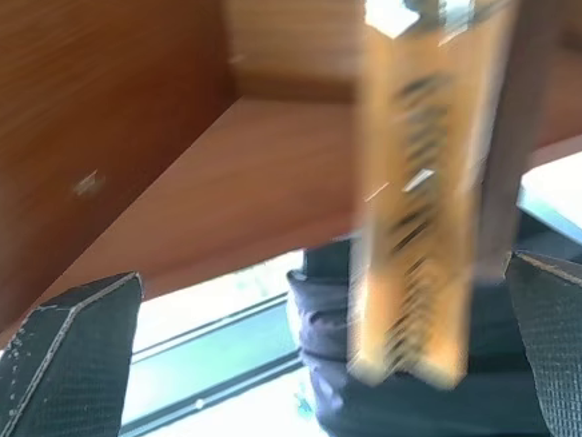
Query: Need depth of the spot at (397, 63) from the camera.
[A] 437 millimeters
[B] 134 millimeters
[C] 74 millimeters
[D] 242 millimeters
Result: C
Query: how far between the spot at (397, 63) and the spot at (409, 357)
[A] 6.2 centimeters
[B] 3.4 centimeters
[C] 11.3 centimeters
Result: A
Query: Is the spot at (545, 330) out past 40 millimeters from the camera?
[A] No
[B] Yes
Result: B
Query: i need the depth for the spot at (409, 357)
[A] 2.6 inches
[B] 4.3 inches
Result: B
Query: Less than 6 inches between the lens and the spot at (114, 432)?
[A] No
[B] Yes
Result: B
